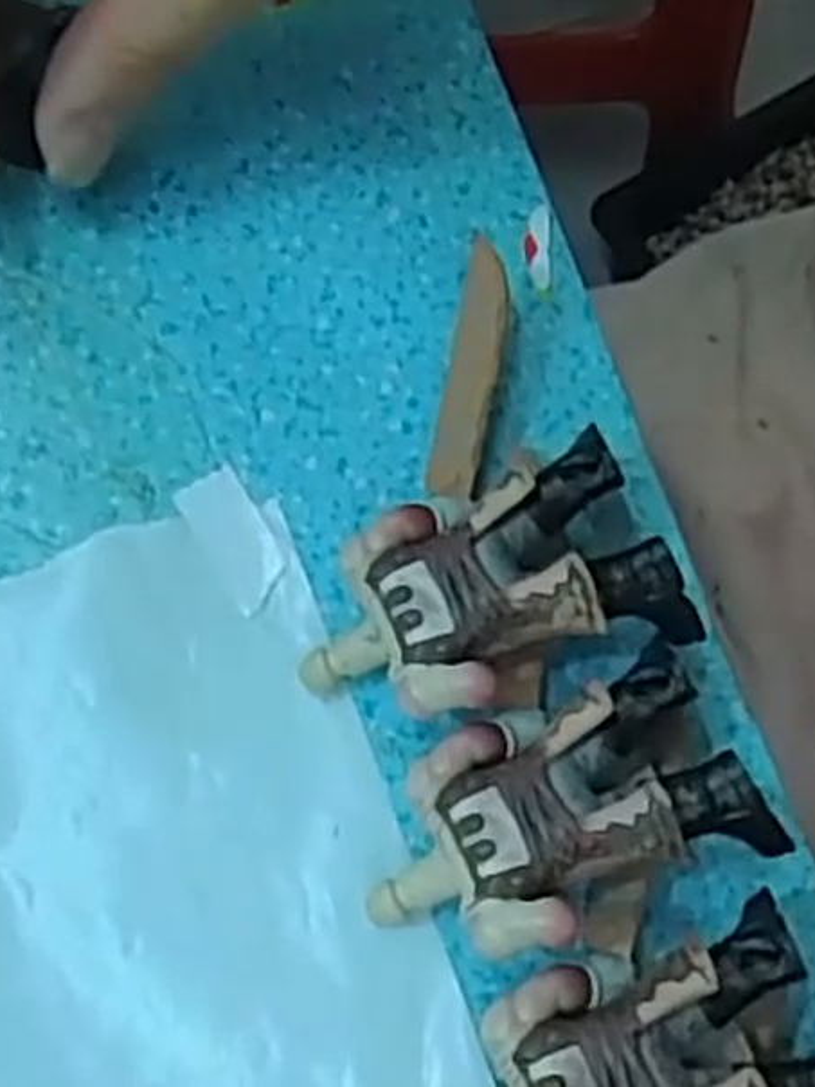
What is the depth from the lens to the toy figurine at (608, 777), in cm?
21.1
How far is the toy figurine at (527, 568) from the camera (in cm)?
22.3
